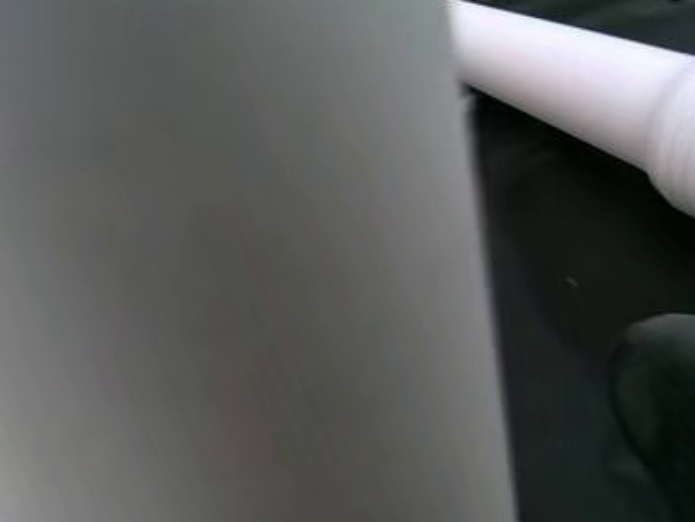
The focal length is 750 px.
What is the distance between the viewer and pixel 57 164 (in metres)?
0.045

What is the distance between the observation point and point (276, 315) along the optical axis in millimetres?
50

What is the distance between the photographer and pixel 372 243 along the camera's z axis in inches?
1.95

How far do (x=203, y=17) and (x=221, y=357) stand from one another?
22 mm

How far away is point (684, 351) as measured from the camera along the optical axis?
83 millimetres

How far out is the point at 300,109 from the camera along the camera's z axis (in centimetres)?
4.6

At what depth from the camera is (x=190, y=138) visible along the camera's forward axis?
0.147ft

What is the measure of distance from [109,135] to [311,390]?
0.022m

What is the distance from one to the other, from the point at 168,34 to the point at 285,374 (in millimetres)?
23

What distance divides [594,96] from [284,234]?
0.198 meters

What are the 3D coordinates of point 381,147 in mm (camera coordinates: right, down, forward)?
(2, -7, 48)

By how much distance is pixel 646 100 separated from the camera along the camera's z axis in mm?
206

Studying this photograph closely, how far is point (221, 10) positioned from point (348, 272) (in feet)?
0.059

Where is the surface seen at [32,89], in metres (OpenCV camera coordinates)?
(-0.018, -0.010, 0.043)

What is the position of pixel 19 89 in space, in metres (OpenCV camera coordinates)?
(-0.019, -0.010, 0.043)

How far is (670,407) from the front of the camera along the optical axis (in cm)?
8.1

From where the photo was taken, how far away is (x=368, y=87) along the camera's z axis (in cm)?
4.7
